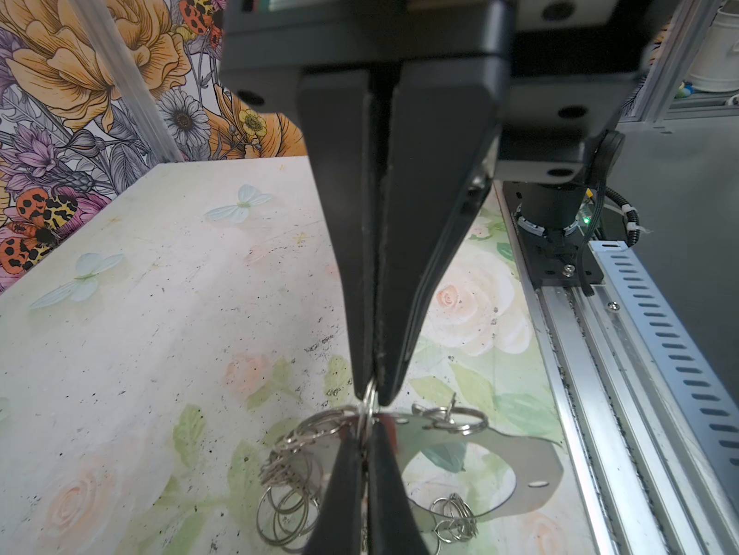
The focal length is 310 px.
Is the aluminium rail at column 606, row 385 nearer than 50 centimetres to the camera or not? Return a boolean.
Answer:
True
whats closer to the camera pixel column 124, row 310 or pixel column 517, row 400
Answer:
pixel column 517, row 400
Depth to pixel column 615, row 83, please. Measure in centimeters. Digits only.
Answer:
6.8
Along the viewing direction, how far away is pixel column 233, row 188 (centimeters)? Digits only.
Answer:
57.6
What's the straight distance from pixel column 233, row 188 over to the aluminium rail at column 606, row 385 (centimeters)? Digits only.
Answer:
60.2
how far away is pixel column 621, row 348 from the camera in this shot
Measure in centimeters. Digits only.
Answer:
28.7
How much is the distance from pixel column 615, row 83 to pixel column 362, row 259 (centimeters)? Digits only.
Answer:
6.7
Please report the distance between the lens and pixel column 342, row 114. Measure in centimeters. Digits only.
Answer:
6.7
